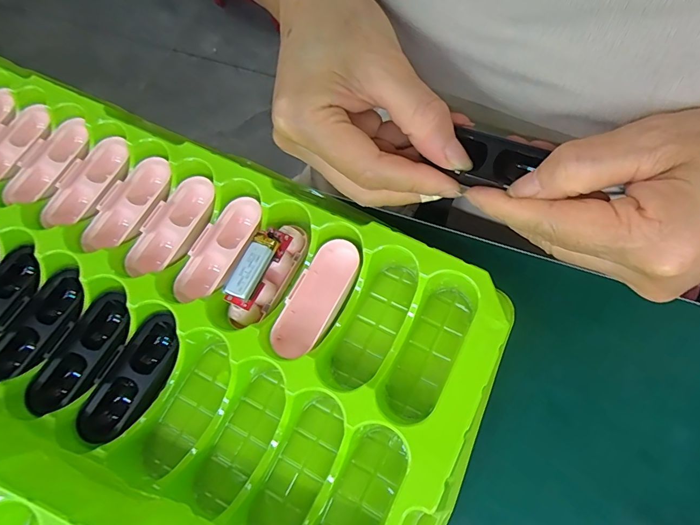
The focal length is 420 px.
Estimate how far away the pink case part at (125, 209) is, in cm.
24.2
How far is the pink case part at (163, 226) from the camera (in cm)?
23.6
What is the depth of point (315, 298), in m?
0.205
